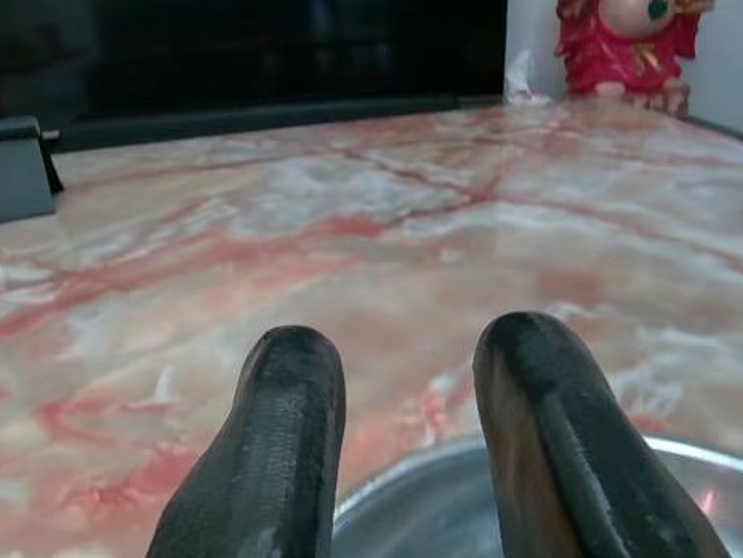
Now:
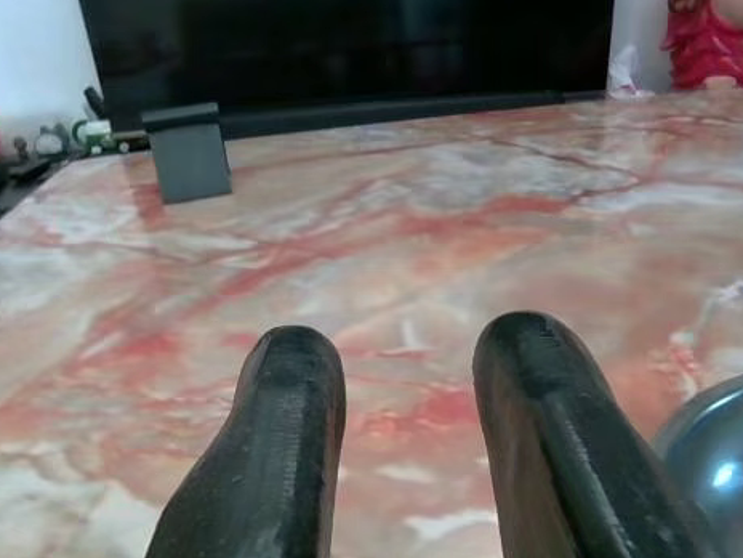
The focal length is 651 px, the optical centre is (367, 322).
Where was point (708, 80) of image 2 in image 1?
[598, 87]
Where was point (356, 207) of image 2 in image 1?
[175, 230]
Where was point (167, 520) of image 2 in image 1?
on the gripper
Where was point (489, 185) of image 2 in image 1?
[321, 204]
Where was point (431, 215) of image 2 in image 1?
[247, 240]
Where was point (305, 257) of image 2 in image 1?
[95, 290]
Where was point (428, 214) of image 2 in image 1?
[245, 238]
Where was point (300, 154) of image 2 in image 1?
[145, 168]
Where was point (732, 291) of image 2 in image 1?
hidden
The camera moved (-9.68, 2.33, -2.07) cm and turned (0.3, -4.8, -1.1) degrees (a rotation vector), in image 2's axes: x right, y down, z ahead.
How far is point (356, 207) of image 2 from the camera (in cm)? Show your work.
In image 1: (175, 230)
Lens distortion: small
Corrected for the turn = (175, 230) rotated by (-0.3, 4.8, 1.1) degrees = (235, 232)
Disparity in x = 235 - 356 = -121 px
Pixels from centre = 235 - 367 = -132 px
Depth = (focal length * move right - pixels from centre * move ahead) / disparity = (651 * (-9.68) - (-132) * (-2.07)) / (-121) = (-6301.68 - 273.24) / (-121) = -6574.92 / (-121) = 54.3 cm
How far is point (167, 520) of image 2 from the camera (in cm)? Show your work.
In image 1: it moves with the camera, so can't triangulate
Depth by eye ~ 6.6 cm
